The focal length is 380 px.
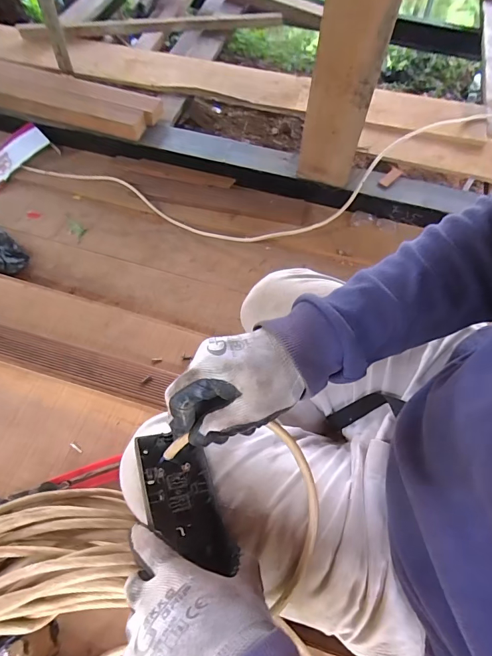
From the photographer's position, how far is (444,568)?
0.760 ft

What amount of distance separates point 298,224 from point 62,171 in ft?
2.370

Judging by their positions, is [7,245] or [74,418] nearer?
[74,418]

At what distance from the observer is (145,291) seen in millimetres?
977

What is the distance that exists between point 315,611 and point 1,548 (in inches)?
11.29

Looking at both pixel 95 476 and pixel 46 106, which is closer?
pixel 95 476

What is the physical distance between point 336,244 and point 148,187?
1.837 ft

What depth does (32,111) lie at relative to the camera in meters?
1.189

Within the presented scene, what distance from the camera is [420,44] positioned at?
1.939m

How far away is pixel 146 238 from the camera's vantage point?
107.0 cm

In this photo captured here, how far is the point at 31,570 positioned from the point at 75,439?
234 mm

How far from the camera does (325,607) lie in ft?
1.045

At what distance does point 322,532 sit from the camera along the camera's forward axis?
0.331 m

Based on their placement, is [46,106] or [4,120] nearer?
[46,106]

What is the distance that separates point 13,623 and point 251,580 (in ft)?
0.660

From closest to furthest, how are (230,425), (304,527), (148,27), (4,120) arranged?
(230,425) → (304,527) → (4,120) → (148,27)

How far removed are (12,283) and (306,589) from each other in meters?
0.861

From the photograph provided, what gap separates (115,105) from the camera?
113.9 cm

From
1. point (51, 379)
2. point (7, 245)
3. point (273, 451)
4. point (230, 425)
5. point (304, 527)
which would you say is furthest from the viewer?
point (7, 245)

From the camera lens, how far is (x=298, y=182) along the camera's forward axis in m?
1.092

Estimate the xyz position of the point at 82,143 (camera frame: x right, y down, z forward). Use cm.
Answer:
(-49.8, -55.2, 123.4)

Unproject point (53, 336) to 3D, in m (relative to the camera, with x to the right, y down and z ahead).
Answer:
(-0.389, 0.022, 0.777)

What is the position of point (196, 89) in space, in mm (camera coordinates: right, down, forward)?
(-154, -734, 1273)
